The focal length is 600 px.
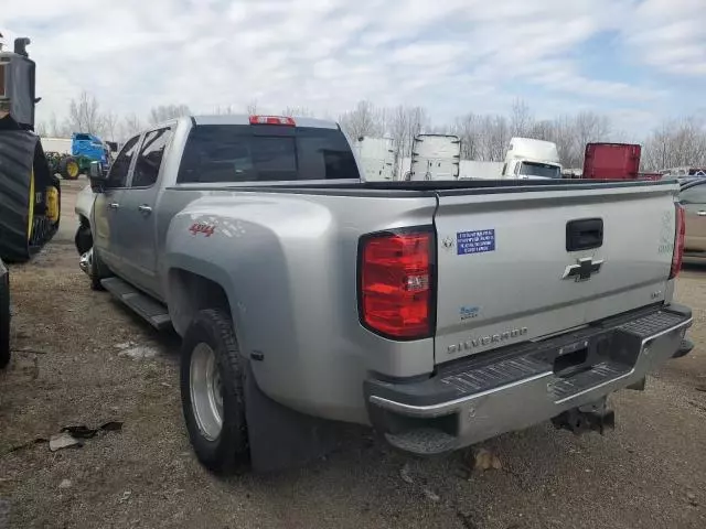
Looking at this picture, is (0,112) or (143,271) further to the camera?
(0,112)

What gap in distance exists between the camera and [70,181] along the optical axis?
3189 cm

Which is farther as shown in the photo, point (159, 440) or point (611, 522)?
point (159, 440)

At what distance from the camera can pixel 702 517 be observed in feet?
9.39

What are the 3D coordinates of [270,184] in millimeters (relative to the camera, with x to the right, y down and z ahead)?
(-623, -606, 4531)

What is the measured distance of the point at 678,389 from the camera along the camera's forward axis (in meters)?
4.50

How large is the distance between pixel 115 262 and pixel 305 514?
3.77 metres

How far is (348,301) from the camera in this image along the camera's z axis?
2.30 m

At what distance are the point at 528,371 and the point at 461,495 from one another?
3.20 ft

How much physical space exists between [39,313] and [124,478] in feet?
11.9

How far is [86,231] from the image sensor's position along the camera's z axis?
306 inches

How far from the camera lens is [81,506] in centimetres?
283

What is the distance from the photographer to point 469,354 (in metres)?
2.40

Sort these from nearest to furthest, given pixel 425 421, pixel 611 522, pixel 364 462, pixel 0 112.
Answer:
1. pixel 425 421
2. pixel 611 522
3. pixel 364 462
4. pixel 0 112

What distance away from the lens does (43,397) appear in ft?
13.2

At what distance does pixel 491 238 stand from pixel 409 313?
18.6 inches

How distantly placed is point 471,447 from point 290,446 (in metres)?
1.09

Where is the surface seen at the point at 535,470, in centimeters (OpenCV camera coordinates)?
(100, 113, 327)

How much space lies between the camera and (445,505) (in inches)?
115

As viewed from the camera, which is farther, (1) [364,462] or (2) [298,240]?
(1) [364,462]

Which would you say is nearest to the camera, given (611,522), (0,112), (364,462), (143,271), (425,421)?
(425,421)

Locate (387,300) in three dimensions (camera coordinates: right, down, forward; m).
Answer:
(0.13, 0.13, 2.21)

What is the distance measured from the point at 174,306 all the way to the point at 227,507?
140 centimetres
